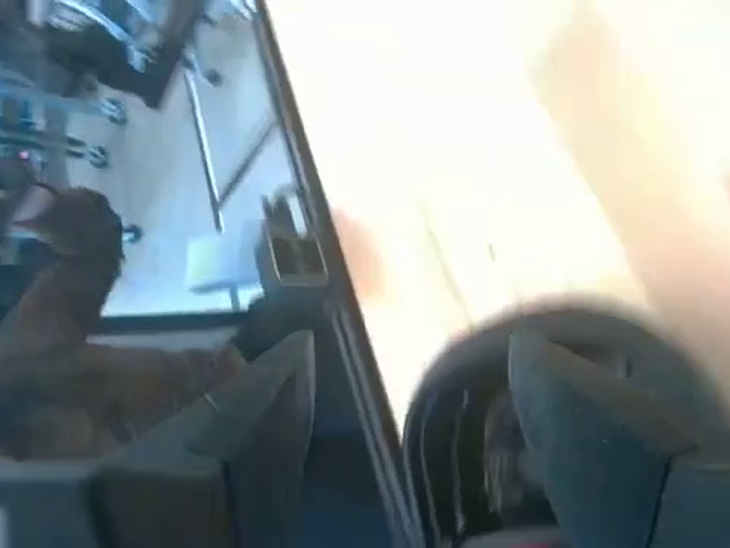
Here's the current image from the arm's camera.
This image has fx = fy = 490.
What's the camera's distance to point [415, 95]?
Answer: 32.4 centimetres.
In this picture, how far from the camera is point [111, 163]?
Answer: 380.9 centimetres.
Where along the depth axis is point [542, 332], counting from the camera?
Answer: 20.5 centimetres.
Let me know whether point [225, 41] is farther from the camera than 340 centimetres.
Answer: Nope.
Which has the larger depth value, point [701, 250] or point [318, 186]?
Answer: Point [318, 186].
